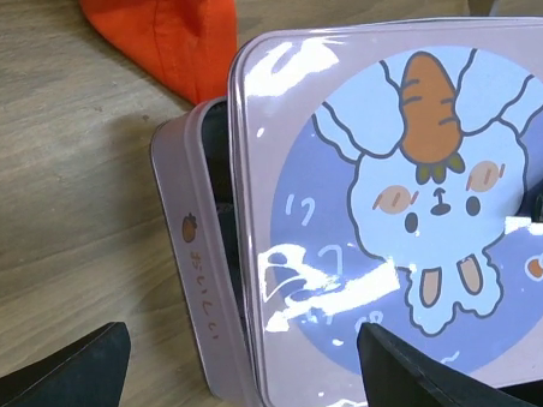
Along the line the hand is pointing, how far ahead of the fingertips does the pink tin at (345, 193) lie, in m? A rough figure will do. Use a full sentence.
Along the gripper's pointing direction, the pink tin lies ahead of the fingertips by 0.08 m.
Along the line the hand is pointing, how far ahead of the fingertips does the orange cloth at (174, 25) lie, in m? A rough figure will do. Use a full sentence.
Along the gripper's pointing direction, the orange cloth lies ahead of the fingertips by 0.19 m.
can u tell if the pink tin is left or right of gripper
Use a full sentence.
With the gripper as reference, the pink tin sits to the right.
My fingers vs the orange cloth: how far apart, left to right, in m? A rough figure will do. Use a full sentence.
For the fingers to line up with the orange cloth, the hand should shift 0.04 m to the left.
